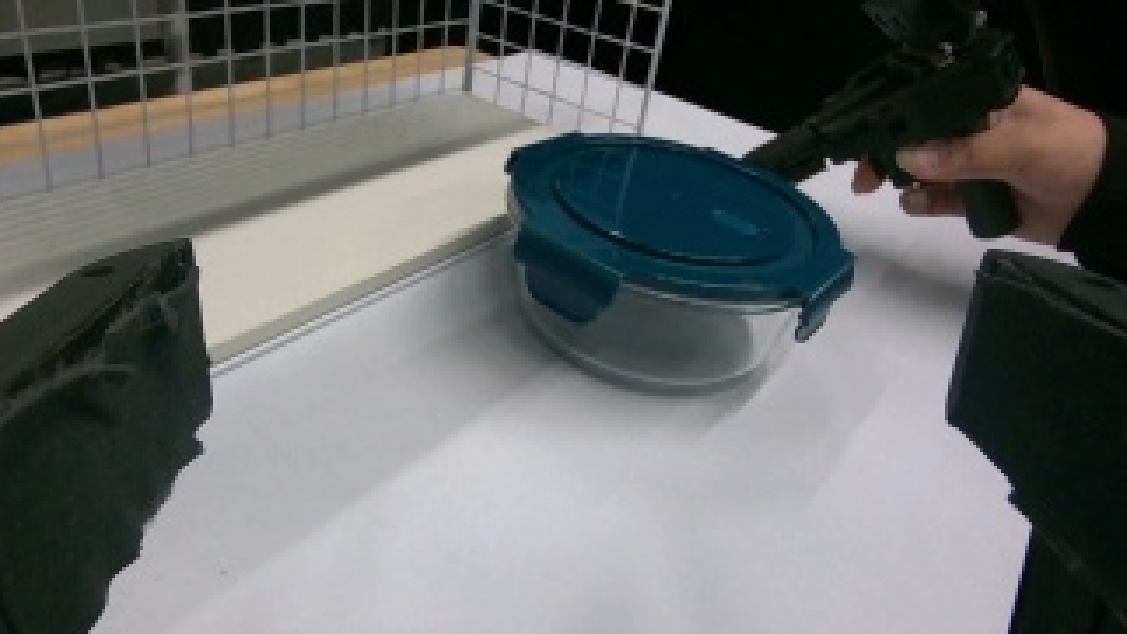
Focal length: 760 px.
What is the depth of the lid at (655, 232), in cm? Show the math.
Physical size ≈ 14.8 cm
Edge pixels: (518, 222), (843, 247)
Size in pixels = √((843 − 518)² + (247 − 222)²) = 326 px
Distance from the camera = focal length × physical size / size in pixels = 760 × 14.8 / 326 = 34.5 cm
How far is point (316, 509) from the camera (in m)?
0.252
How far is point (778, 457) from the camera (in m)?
0.305
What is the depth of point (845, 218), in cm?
51.8
